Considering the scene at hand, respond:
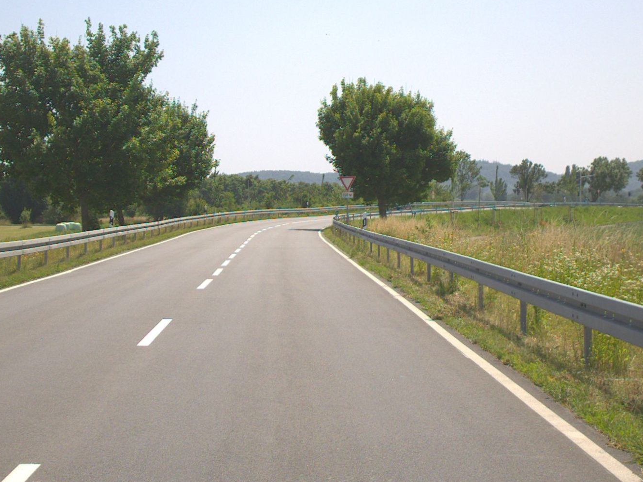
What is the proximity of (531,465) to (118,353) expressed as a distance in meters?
7.65

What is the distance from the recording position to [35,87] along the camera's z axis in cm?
7268

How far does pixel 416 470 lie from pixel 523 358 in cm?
652

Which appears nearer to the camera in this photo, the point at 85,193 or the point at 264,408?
the point at 264,408

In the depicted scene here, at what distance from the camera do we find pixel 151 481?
363 inches

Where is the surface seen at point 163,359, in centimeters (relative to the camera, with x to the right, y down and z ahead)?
(-153, 114, 1598)

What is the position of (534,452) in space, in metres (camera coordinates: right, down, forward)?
(1.31, 1.29, 10.19)

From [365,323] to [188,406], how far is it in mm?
8650

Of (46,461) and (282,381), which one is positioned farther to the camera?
(282,381)

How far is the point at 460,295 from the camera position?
84.8 feet

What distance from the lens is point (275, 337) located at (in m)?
18.6

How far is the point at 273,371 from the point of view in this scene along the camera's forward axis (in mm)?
14853

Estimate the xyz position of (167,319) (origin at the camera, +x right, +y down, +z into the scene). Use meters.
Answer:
(-1.99, 1.01, 21.28)

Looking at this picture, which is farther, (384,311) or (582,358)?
(384,311)

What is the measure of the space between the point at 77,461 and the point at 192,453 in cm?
70

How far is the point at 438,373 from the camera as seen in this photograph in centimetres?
1487

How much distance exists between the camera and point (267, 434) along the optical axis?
1091 cm

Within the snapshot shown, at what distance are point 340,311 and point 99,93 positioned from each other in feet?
163

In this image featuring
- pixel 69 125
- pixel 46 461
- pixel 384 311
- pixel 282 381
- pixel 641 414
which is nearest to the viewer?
pixel 46 461

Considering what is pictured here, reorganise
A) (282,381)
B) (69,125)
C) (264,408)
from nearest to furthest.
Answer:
(264,408) < (282,381) < (69,125)

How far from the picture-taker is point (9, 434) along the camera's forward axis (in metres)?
11.0

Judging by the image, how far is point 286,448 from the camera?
1030 centimetres

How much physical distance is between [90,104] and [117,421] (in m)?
61.3
